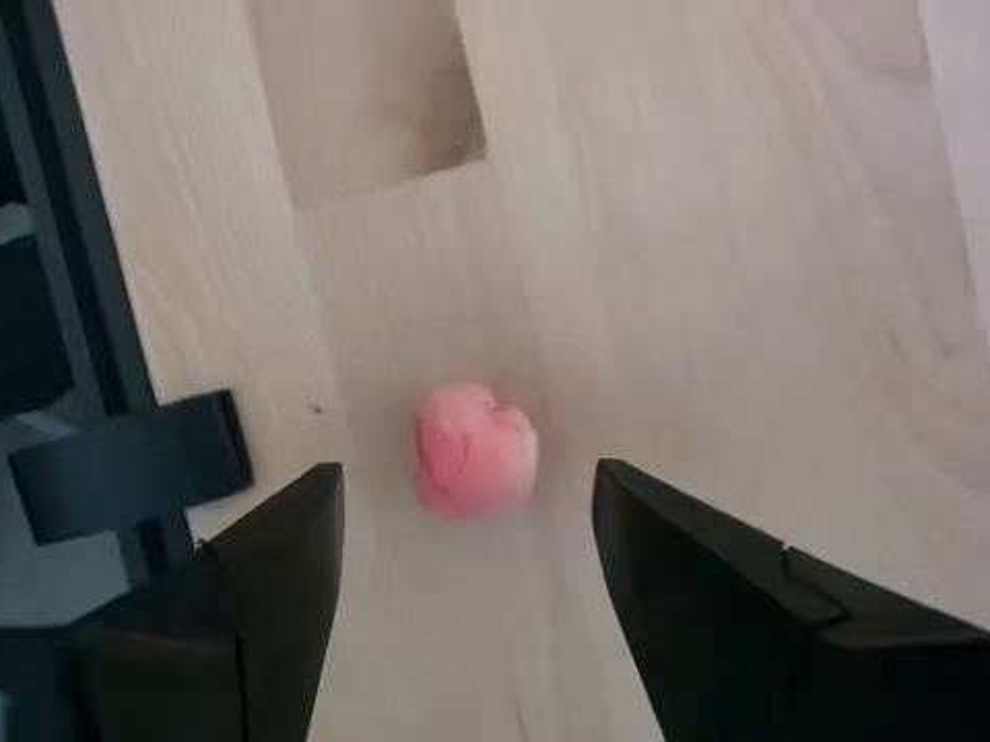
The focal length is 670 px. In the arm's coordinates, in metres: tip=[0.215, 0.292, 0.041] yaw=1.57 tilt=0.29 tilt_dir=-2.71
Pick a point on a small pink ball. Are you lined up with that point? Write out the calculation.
Small pink ball: at (475, 435)
Where the gripper would land: (470, 457)
Gap right in the picture ≈ 0.001 m
Gap up in the picture ≈ 0.004 m
Picture right, in the arm's axes = (cos(yaw), sin(yaw)) = (cos(1.57), sin(1.57)) = (0.001, 1.000)
Picture up, in the arm's axes = (-sin(yaw), cos(yaw)) = (-1.000, 0.001)
Move = gap right × picture right + gap up × picture up = 0.001 × (0.001, 1.000) + 0.004 × (-1.000, 0.001) = (-0.004, 0.001) m
New position = tip + move = (0.215, 0.292) + (-0.004, 0.001) = (0.211, 0.293) m
Length of the move = √((-0.004)² + 0.001²) = 0.004 m
Lined up (within 0.02 m)? 0.004 < 0.02, so yes
